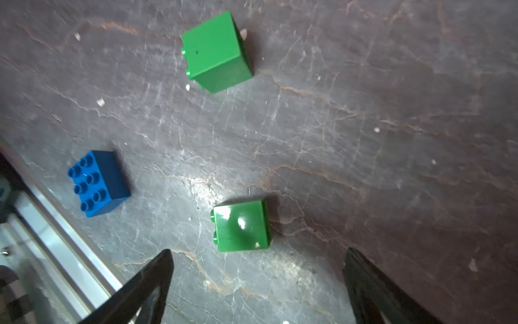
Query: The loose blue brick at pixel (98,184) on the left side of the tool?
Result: Yes.
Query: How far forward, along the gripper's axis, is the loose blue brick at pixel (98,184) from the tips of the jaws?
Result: Approximately 7 cm.
